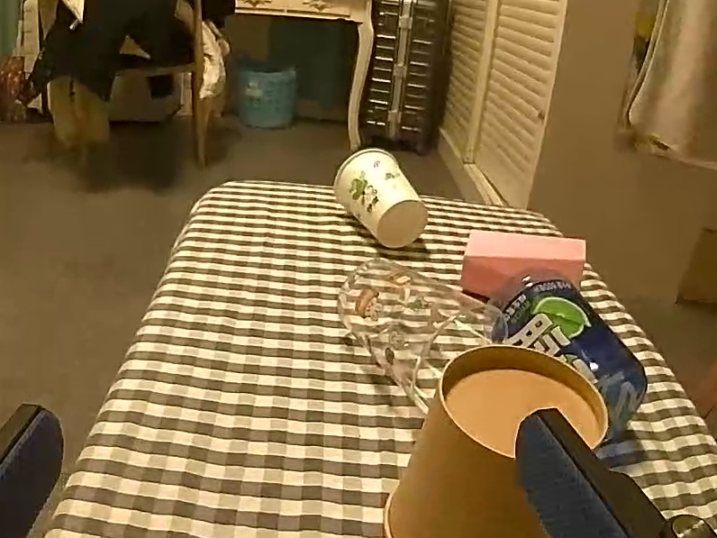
The real-world width of the white printed paper cup at (371, 187) is close to 59 millimetres.
A ruler laid along the white printed paper cup at (371, 187) would read about 99 millimetres.
The white printed paper cup at (371, 187) has a depth from the camera of 493 millimetres.
